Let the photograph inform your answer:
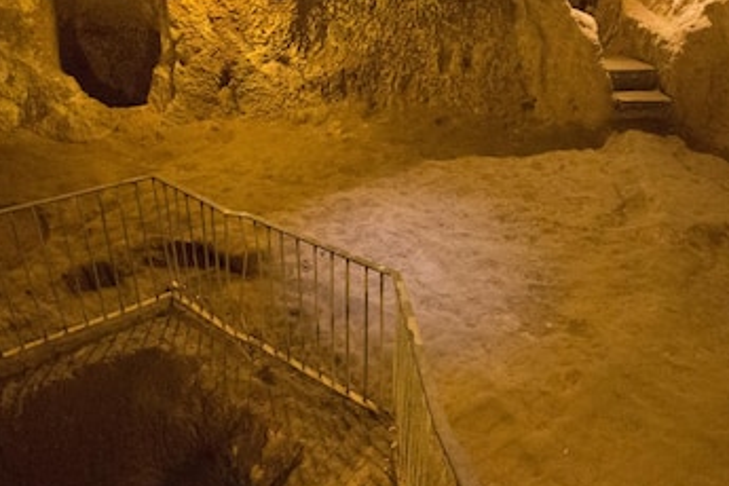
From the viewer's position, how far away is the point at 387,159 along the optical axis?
8.65 metres

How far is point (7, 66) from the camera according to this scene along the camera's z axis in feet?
29.0

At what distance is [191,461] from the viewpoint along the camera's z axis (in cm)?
569

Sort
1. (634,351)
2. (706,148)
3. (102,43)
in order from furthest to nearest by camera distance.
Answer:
(102,43) > (706,148) > (634,351)

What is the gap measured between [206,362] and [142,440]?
99cm

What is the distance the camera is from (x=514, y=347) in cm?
507

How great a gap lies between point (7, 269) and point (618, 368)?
5.34 m

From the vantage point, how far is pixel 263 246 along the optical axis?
6585 millimetres

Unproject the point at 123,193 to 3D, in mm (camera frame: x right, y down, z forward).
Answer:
(-2602, -571, 7716)

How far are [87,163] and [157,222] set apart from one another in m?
2.24

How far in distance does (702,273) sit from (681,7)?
490 cm

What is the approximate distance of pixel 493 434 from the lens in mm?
4319

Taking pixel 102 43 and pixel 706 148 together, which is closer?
pixel 706 148

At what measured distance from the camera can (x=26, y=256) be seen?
6.66m

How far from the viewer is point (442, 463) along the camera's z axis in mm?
2993

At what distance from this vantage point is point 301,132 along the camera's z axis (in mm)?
9362

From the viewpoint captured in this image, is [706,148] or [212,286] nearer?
[212,286]

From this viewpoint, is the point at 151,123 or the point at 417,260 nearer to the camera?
the point at 417,260

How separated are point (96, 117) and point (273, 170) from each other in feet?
8.80

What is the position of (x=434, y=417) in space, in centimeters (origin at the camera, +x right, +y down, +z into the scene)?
(30, 73, 290)

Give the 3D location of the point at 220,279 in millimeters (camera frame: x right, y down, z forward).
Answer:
(-1256, 310, 6276)

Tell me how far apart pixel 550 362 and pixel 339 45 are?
19.6 ft

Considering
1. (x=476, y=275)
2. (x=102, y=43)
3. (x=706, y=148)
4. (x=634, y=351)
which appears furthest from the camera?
(x=102, y=43)
